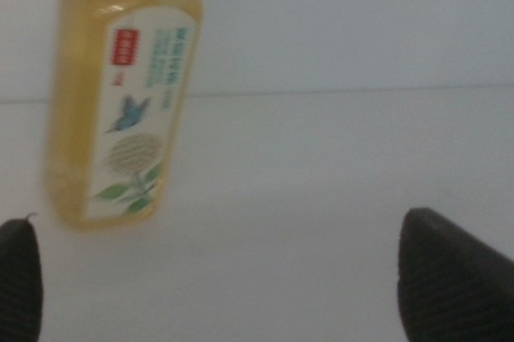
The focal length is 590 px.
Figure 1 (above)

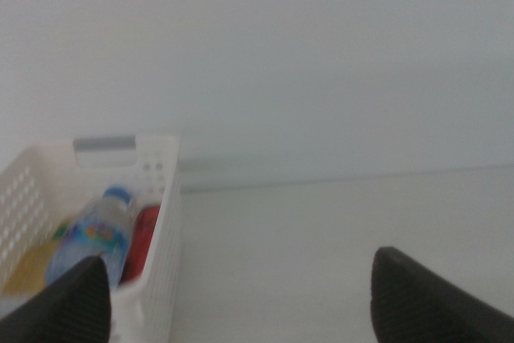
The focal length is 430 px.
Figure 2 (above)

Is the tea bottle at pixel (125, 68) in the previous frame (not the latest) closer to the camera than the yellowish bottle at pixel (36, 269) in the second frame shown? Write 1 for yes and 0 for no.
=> 1
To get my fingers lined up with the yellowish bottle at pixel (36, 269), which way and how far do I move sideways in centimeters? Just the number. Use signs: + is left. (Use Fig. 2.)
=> +20.2
